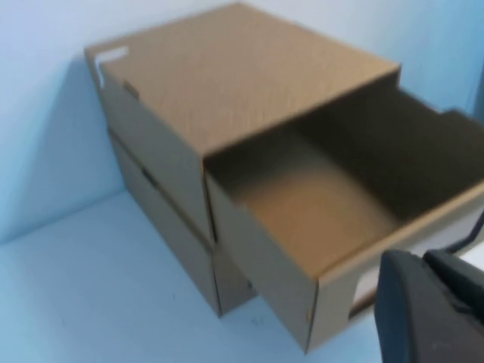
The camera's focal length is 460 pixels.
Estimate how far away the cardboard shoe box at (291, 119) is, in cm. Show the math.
Actual size ≈ 29.6 cm
Edge pixels: (184, 215), (366, 53)
Size in the image = √((366 - 184)² + (215 - 53)²) = 244 px
Distance = focal length × actual size / size in the image = 460 × 29.6 / 244 = 55.8 cm
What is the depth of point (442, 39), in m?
1.050
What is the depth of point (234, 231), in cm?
45.5
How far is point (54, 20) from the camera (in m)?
0.599
